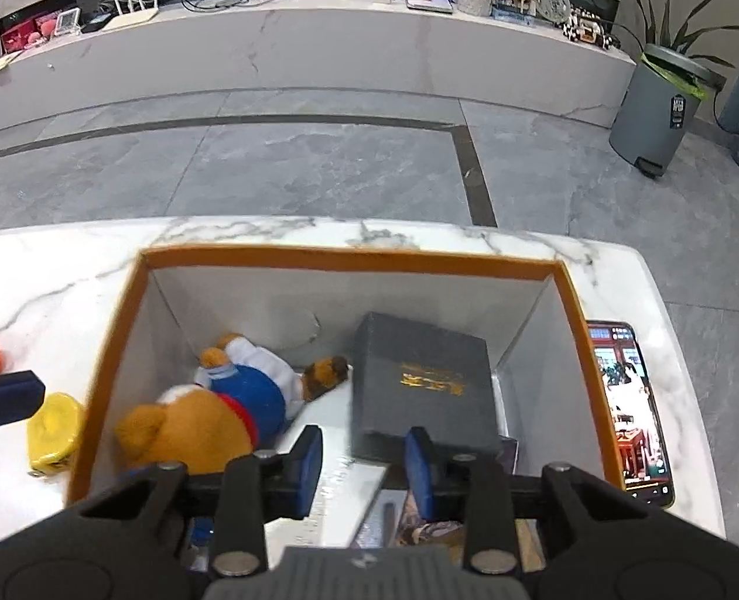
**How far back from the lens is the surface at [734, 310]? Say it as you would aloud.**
Nine hundred eleven millimetres

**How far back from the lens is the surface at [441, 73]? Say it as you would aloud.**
One thousand three hundred seven millimetres

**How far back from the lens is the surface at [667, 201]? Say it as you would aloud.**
One thousand one hundred sixty-seven millimetres

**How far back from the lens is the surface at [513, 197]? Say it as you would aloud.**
One thousand sixty-three millimetres

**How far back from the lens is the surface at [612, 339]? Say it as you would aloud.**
Three hundred ten millimetres

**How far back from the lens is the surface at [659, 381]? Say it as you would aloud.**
Three hundred millimetres

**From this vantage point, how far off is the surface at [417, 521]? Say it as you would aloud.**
Two hundred ten millimetres

